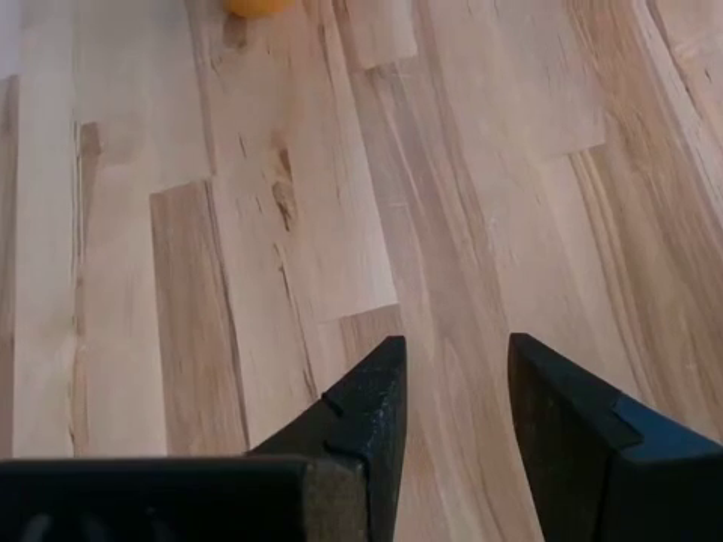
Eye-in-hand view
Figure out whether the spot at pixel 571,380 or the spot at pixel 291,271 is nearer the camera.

spot at pixel 571,380

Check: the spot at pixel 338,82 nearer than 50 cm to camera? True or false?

True

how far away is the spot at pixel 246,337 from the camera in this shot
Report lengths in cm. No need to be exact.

26

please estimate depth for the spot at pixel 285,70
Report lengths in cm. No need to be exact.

31

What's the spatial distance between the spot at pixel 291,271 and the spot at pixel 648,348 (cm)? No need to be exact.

18

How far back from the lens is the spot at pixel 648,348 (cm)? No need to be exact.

21

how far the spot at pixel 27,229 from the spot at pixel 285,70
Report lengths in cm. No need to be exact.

19

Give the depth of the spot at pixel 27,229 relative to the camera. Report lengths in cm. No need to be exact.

32

